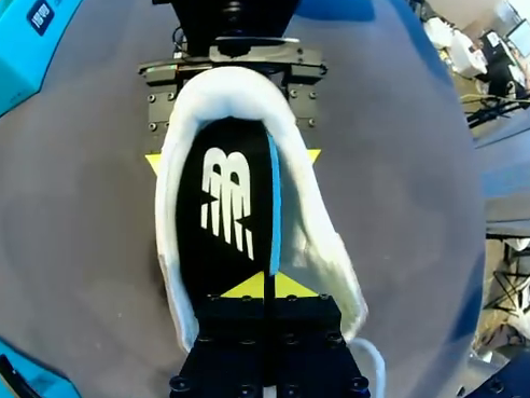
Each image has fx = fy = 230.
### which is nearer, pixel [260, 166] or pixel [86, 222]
pixel [260, 166]

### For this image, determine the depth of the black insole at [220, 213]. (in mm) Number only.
110

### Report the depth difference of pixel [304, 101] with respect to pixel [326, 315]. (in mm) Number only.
71

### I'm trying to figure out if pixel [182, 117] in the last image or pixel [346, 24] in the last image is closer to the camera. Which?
pixel [182, 117] in the last image

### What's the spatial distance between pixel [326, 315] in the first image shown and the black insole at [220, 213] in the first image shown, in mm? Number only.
67

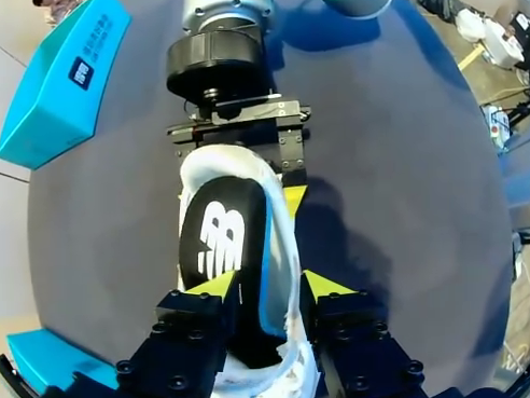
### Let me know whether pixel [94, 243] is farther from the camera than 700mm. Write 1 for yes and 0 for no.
0

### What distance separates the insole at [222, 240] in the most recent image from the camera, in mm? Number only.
129

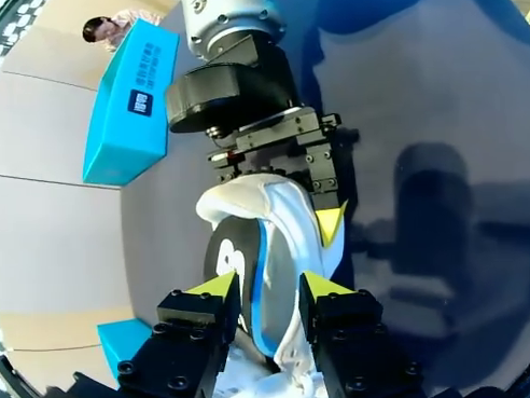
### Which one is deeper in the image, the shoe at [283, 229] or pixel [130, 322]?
pixel [130, 322]

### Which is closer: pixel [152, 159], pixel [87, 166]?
pixel [152, 159]

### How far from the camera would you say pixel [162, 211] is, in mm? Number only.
426

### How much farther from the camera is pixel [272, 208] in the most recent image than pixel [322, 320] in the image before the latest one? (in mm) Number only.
70

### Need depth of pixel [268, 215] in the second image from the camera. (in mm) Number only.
138

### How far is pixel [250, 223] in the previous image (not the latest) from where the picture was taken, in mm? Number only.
129

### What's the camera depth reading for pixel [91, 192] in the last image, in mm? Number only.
1223

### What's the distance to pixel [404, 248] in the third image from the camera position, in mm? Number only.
172

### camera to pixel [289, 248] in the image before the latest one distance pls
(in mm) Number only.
141

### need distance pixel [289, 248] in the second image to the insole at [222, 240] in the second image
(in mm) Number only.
42

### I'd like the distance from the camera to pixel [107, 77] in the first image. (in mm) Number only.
188

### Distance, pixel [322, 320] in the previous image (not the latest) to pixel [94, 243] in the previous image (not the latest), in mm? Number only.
357

